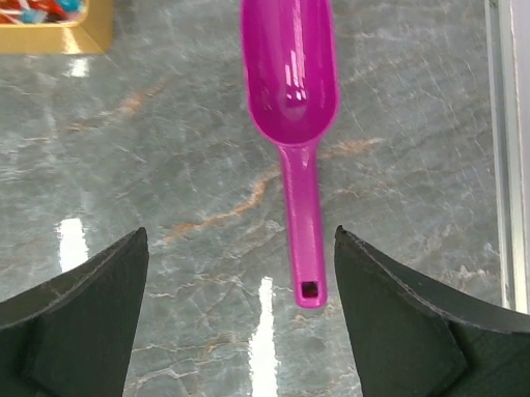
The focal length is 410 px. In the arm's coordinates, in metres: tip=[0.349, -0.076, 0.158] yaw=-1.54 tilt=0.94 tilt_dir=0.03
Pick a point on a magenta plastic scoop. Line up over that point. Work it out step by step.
Magenta plastic scoop: at (293, 91)
Where the gripper would land: (240, 228)
Gap right in the image ≈ 0.036 m
Gap up in the image ≈ 0.094 m
Image right, in the arm's axes = (cos(yaw), sin(yaw)) = (cos(-1.54), sin(-1.54)) = (0.031, -1.000)
Image up, in the arm's axes = (-sin(yaw), cos(yaw)) = (1.000, 0.031)
Move = gap right * image right + gap up * image up = 0.036 * (0.031, -1.000) + 0.094 * (1.000, 0.031) = (0.095, -0.033) m
New position = tip + move = (0.349, -0.076) + (0.095, -0.033) = (0.444, -0.109) m
Distance to move = sqrt(0.095^2 + (-0.033)^2) = 0.101 m
Already lined up (within 0.02 m)? 0.101 >= 0.02, so no
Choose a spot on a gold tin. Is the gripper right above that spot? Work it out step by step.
Gold tin: at (87, 34)
Where the gripper would land: (240, 228)
Gap right in the image ≈ -0.101 m
Gap up in the image ≈ 0.129 m
Image right, in the arm's axes = (cos(yaw), sin(yaw)) = (cos(-1.54), sin(-1.54)) = (0.031, -1.000)
Image up, in the arm's axes = (-sin(yaw), cos(yaw)) = (1.000, 0.031)
Move = gap right * image right + gap up * image up = -0.101 * (0.031, -1.000) + 0.129 * (1.000, 0.031) = (0.126, 0.105) m
New position = tip + move = (0.349, -0.076) + (0.126, 0.105) = (0.475, 0.029) m
Distance to move = sqrt(0.126^2 + 0.105^2) = 0.164 m
Lined up (within 0.02 m)? 0.164 >= 0.02, so no
